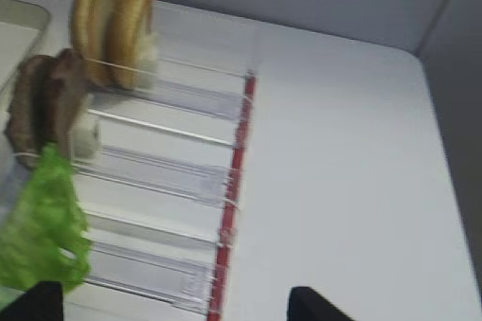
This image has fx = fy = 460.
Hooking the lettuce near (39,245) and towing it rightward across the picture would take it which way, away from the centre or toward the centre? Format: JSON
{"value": "toward the centre"}
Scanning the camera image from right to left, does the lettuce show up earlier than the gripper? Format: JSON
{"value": "no"}
